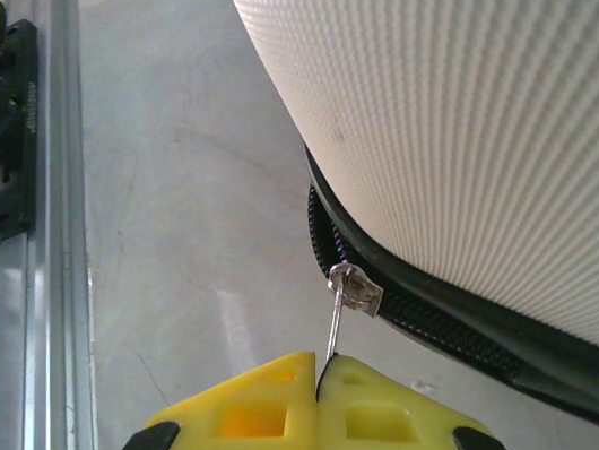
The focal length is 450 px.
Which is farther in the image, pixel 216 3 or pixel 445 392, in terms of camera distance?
pixel 216 3

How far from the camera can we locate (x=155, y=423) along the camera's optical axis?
2.56 inches

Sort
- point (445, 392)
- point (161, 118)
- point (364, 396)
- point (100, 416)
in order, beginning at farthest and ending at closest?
point (161, 118)
point (100, 416)
point (445, 392)
point (364, 396)

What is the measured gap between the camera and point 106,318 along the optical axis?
25.2 centimetres

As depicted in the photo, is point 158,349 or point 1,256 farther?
point 1,256

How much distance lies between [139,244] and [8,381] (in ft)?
0.35

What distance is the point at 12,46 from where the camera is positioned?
0.36 metres

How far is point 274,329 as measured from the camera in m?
0.22

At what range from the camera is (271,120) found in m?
0.26

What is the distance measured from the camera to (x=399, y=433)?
0.07 meters

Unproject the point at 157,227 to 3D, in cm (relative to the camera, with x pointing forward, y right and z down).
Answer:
(26.2, -8.3, 0.2)

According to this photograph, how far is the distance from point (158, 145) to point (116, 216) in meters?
0.05

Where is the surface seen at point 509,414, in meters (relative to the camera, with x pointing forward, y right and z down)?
(0.174, 0.083, 0.075)

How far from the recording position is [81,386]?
0.795 feet

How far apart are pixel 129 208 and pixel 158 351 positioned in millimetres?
91

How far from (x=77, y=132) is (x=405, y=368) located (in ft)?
0.88

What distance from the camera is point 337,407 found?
0.07 metres

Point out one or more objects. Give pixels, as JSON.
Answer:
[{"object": "white suitcase", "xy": [498, 110]}]
